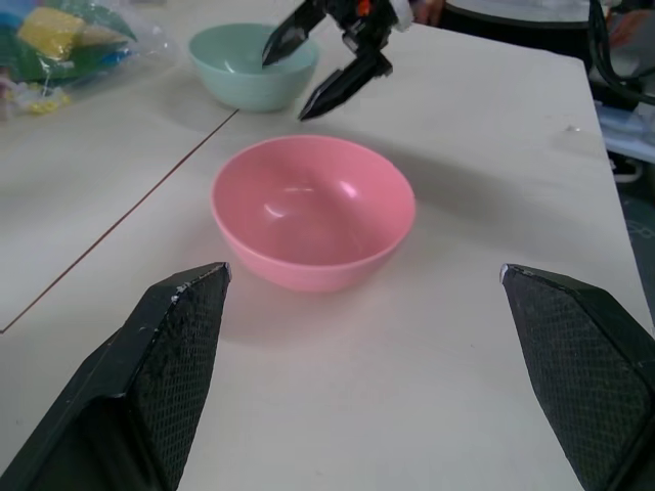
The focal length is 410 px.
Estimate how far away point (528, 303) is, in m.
0.089
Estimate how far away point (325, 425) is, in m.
0.197
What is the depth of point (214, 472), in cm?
17.4
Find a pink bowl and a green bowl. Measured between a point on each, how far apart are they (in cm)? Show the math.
Pink bowl: pixel (314, 212), depth ≈ 29.6 cm
Green bowl: pixel (212, 55), depth ≈ 38.8 cm
Offset in the image plane ≈ 18.9 cm
Depth offset = 38.8 − 29.6 = 9.2 cm
Straight-line distance = √(offset in the image plane² + depth offset²) = √(18.9² + 9.2²) = 21.0 cm
